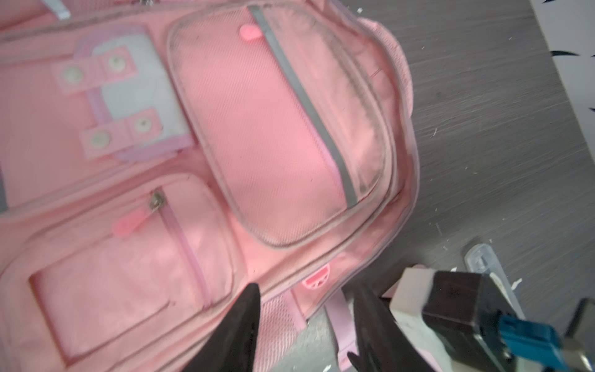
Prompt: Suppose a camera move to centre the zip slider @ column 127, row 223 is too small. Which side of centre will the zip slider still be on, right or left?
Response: left

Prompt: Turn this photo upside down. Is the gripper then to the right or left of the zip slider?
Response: left

